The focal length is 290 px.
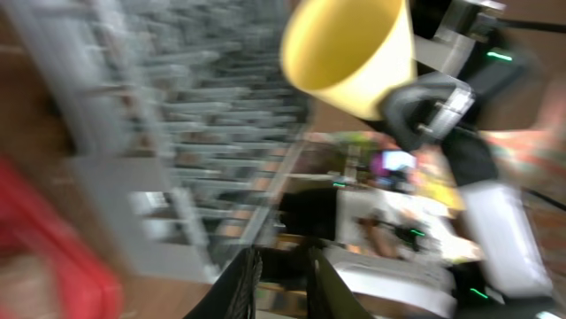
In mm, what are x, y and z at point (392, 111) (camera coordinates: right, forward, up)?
(79, 208, 36)

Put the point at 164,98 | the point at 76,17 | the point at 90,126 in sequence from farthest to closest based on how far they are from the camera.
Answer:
1. the point at 164,98
2. the point at 90,126
3. the point at 76,17

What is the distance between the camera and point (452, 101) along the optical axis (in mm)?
214

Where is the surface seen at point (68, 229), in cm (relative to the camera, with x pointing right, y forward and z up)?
(-18.4, 24.3, -5.9)

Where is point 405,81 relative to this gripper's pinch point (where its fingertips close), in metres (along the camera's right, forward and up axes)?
(0.087, 0.105, 0.089)

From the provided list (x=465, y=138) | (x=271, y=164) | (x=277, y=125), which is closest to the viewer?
(x=465, y=138)

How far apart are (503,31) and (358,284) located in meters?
0.38

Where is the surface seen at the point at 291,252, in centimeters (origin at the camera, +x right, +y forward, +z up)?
(1.4, 50.9, -16.2)

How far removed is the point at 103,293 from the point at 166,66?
24.6 cm

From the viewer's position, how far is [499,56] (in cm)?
26.7

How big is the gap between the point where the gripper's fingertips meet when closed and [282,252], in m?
0.44

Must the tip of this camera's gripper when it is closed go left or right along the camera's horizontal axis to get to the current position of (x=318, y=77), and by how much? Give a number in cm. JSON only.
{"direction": "right", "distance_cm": 2.7}

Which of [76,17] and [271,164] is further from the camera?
[271,164]

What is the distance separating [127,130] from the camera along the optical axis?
0.22 m

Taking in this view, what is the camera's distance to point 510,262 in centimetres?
36.2

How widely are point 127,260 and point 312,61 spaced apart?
0.27 metres

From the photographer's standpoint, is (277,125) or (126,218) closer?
(126,218)

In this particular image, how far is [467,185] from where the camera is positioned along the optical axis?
0.33m

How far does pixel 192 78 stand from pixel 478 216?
1.305ft

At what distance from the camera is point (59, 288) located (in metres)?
0.24

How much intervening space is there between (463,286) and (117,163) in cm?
46.6

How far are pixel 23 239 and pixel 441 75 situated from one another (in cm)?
33.0

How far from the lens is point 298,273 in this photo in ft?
1.58

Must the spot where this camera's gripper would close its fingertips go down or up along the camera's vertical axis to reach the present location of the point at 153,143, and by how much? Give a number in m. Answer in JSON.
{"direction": "up", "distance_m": 0.046}

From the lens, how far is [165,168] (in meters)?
0.22

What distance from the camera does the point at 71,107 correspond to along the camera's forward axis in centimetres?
20.7

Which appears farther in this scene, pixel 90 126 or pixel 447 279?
pixel 447 279
